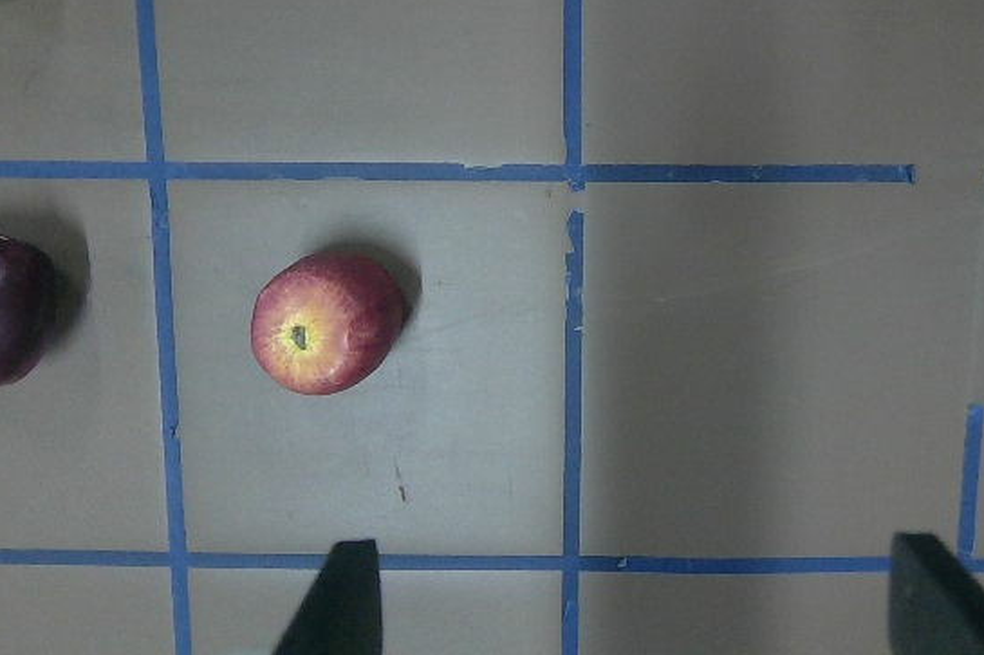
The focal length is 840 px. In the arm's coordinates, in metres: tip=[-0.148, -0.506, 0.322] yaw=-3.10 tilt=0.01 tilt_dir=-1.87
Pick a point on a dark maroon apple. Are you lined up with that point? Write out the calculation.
Dark maroon apple: pixel (20, 287)
Going straight down, the gripper lands at: (588, 295)
Error right in the image ≈ -0.301 m
Error up in the image ≈ 0.019 m
Image right, in the arm's axes = (cos(yaw), sin(yaw)) = (cos(-3.10), sin(-3.10)) = (-0.999, -0.042)
Image up, in the arm's axes = (-sin(yaw), cos(yaw)) = (0.042, -0.999)
Move = error right × image right + error up × image up = -0.301 × (-0.999, -0.042) + 0.019 × (0.042, -0.999) = (0.301, -0.006) m
Target = tip + move = (-0.148, -0.506) + (0.301, -0.006) = (0.153, -0.512) m
Distance to move = √(0.301² + (-0.006)²) = 0.301 m
Lined up (within 0.02 m)? 0.301 ≥ 0.02, so no
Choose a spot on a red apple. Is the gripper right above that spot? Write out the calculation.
Red apple: pixel (329, 318)
Going straight down, the gripper lands at: (588, 295)
Error right in the image ≈ -0.133 m
Error up in the image ≈ 0.002 m
Image right, in the arm's axes = (cos(yaw), sin(yaw)) = (cos(-3.10), sin(-3.10)) = (-0.999, -0.042)
Image up, in the arm's axes = (-sin(yaw), cos(yaw)) = (0.042, -0.999)
Move = error right × image right + error up × image up = -0.133 × (-0.999, -0.042) + 0.002 × (0.042, -0.999) = (0.133, 0.004) m
Target = tip + move = (-0.148, -0.506) + (0.133, 0.004) = (-0.015, -0.502) m
Distance to move = √(0.133² + 0.004²) = 0.133 m
Lined up (within 0.02 m)? 0.133 ≥ 0.02, so no
